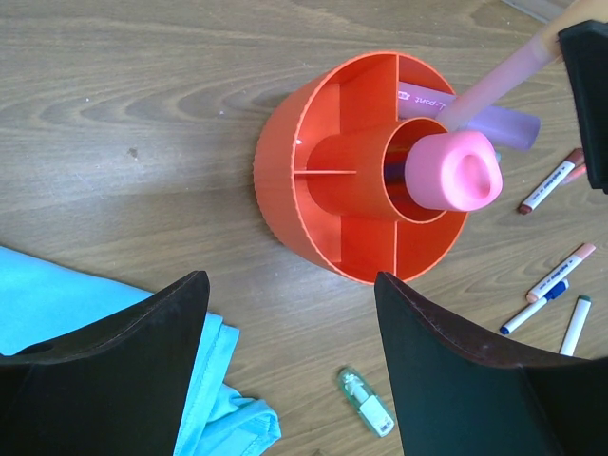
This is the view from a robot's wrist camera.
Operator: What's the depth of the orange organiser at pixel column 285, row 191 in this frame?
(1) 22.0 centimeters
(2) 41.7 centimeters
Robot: (1)
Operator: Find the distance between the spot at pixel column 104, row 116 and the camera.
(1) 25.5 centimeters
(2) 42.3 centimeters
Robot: (1)
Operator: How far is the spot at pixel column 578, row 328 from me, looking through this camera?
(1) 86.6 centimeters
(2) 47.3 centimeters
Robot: (2)
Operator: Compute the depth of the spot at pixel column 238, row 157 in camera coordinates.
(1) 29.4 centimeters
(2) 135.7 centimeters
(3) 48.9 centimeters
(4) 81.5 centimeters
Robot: (1)
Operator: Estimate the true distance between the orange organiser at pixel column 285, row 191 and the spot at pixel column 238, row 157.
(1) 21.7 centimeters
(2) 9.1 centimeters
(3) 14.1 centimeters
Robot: (2)
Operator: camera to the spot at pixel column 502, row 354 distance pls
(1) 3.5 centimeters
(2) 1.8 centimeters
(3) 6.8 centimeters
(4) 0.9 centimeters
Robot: (3)
